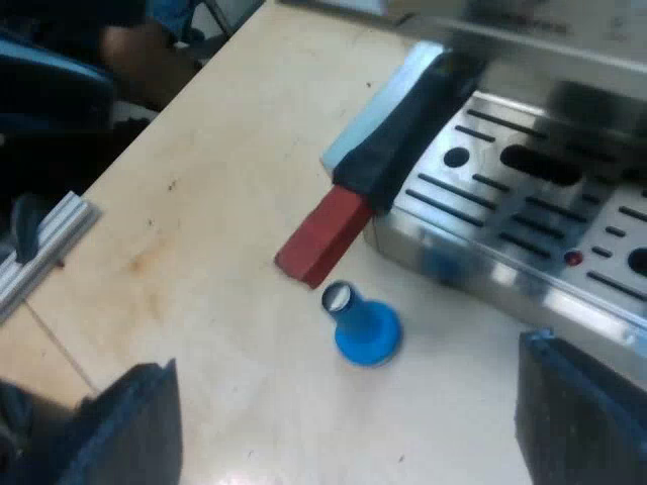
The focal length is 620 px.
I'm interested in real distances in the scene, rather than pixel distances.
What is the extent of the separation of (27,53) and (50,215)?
49.3 centimetres

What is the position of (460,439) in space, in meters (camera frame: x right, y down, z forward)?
(0.084, 0.121, 0.407)

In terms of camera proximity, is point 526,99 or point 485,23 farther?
point 526,99

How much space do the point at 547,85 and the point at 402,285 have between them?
17.6 centimetres

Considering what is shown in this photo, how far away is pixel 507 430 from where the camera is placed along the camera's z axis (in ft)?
1.305

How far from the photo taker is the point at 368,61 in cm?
63.1

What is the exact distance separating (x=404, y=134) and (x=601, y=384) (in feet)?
0.712

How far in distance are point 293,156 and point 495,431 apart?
1.069 feet

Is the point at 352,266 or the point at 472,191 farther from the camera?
the point at 352,266

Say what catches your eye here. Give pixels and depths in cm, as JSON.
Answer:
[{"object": "blue tamper", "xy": [362, 328], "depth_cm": 43.2}, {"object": "wooden table", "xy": [202, 222], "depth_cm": 60.5}]

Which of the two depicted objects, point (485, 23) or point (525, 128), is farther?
point (525, 128)

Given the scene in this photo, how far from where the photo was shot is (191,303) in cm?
55.7

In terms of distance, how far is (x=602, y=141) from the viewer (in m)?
0.411

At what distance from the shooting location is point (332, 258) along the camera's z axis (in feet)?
0.928

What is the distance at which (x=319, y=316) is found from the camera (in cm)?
49.7

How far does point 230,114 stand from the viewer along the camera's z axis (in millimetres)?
674

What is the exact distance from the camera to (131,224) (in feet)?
2.111

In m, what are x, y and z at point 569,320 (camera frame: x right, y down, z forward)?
(0.140, 0.040, 0.368)
